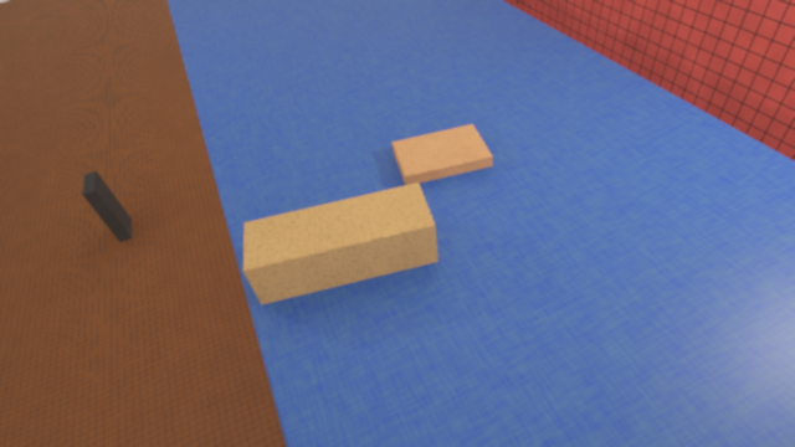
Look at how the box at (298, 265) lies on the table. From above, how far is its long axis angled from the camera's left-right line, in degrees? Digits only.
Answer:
12
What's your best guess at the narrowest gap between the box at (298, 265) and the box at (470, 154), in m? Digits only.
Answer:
0.055
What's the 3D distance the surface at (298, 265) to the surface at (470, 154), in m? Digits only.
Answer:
0.233
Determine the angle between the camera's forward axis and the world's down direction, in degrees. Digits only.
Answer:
45
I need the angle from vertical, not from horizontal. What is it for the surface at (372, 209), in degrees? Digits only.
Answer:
90
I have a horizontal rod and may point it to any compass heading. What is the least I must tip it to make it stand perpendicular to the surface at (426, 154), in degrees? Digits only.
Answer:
90
